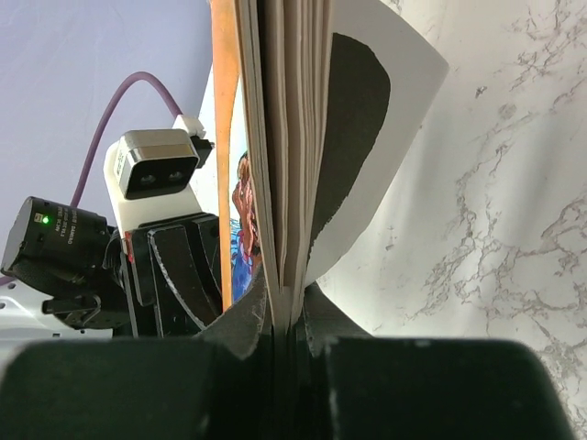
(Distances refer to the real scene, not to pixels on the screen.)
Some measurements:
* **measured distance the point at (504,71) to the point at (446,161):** 81 mm
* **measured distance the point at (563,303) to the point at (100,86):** 819 mm
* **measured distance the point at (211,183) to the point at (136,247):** 463 mm
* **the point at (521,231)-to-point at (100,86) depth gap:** 469 mm
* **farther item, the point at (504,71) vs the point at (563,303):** the point at (504,71)
